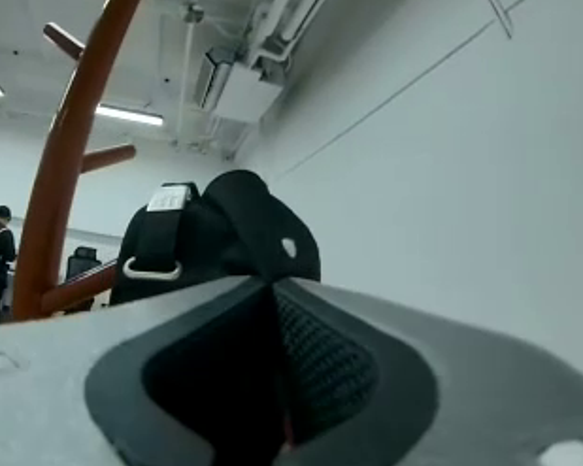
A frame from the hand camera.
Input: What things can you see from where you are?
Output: A reddish-brown post with pegs, a black fabric item, a chair, a person, a ceiling light, ducts and pale walls.
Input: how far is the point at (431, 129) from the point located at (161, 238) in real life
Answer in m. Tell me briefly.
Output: Straight line: 1.42 meters.
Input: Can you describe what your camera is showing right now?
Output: I'm looking up from a low angle in an indoor room with pale walls and exposed ducts and pipes on the ceiling. Close in front of me is a dark fabric item with a metal ring, and a reddish-brown post with pegs stands to the left. Grey and black parts, likely my gripper, fill the bottom of the view, and a person is partly visible at the far left.
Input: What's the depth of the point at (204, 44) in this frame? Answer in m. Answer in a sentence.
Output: The depth is 2.52 meters.
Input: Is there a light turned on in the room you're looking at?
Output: Yes, on the ceiling.
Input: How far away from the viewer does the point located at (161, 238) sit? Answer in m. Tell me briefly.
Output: 0.13 meters, roughly.
